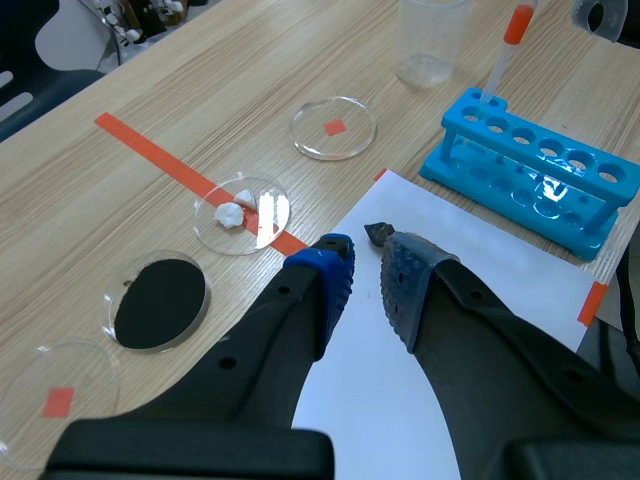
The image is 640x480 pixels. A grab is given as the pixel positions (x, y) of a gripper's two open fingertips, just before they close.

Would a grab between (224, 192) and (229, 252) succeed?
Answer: Yes

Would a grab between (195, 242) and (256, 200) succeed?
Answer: No

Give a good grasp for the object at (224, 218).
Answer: [[220, 196], [239, 248]]

